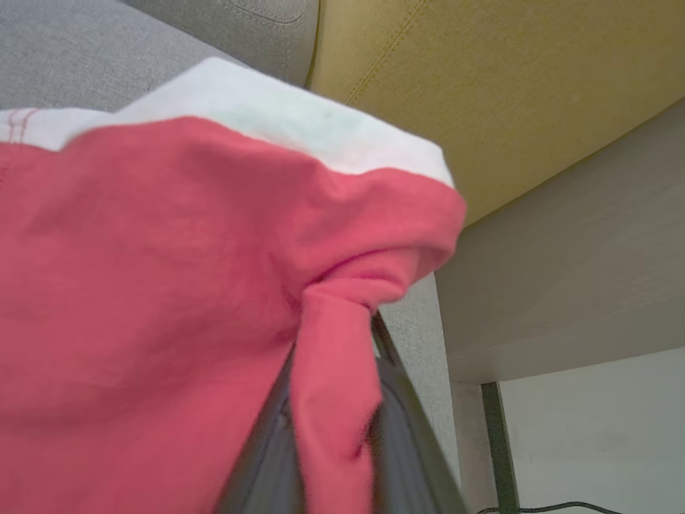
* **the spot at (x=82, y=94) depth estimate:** 0.179m
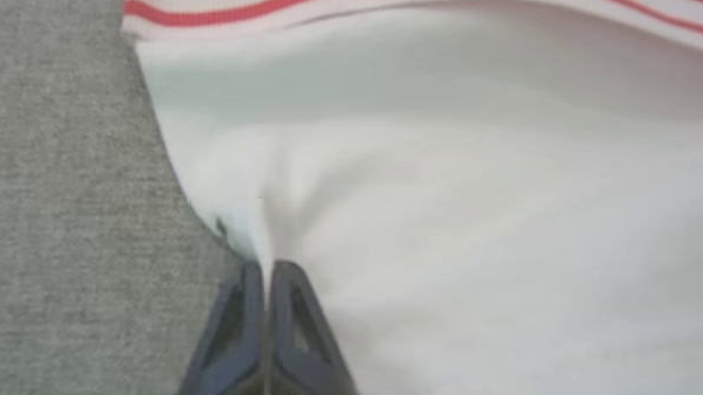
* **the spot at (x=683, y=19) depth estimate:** 0.122m
